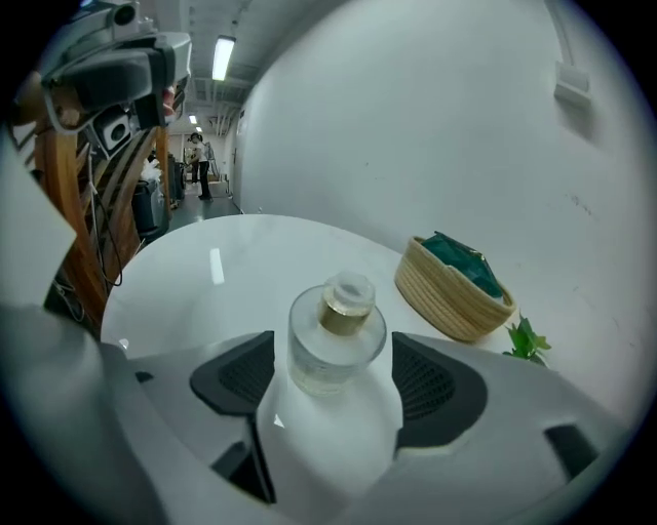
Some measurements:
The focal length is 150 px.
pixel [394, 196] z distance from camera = 438 mm
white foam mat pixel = no white foam mat in view
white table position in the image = [205, 268]
